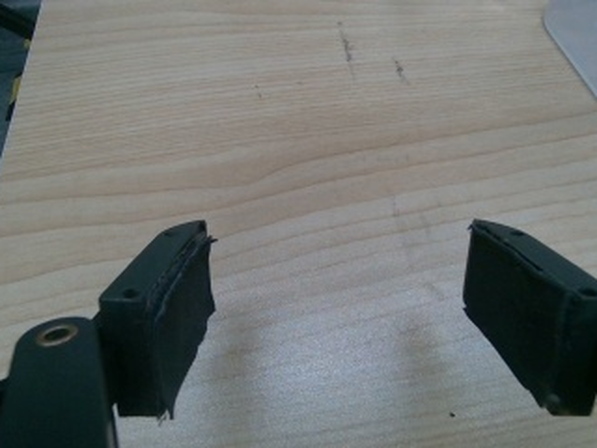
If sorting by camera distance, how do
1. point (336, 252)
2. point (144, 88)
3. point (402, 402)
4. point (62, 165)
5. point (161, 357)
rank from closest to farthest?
point (161, 357) < point (402, 402) < point (336, 252) < point (62, 165) < point (144, 88)

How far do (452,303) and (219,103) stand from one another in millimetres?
126

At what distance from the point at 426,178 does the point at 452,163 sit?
0.044 ft

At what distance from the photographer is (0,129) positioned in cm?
98.2

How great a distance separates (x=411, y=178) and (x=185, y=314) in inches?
4.20

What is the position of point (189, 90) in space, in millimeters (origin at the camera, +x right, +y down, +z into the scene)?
(-50, -61, 184)

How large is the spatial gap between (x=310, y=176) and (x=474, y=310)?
0.259 feet

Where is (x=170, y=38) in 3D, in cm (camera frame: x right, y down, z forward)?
(-6.5, -9.4, 20.4)

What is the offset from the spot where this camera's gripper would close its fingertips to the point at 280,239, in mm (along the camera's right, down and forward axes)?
(-15, -2, 31)

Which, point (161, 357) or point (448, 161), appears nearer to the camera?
point (161, 357)

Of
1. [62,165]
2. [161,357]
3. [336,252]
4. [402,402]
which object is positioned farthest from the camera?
[62,165]

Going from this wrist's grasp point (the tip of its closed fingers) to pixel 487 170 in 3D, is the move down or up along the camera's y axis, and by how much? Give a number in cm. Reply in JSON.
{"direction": "up", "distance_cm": 2.8}

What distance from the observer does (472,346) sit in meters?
0.12

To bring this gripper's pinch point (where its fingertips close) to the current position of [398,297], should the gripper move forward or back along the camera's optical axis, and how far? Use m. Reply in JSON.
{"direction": "forward", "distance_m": 0.019}

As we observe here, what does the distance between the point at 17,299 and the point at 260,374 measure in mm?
87

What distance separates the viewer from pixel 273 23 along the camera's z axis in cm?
20.8

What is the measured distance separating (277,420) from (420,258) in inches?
2.74

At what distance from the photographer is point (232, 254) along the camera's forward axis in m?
0.14

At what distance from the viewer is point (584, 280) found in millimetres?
71

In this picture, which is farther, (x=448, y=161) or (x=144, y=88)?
(x=144, y=88)

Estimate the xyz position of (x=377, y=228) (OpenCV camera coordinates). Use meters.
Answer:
(0.029, 0.002, 0.146)

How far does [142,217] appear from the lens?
15.1 centimetres

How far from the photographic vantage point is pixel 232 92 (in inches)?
7.21

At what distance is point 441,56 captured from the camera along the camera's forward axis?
0.626 feet

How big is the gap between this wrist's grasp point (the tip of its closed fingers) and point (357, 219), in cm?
3.8

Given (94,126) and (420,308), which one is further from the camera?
(94,126)

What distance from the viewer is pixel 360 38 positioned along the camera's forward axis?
200 millimetres
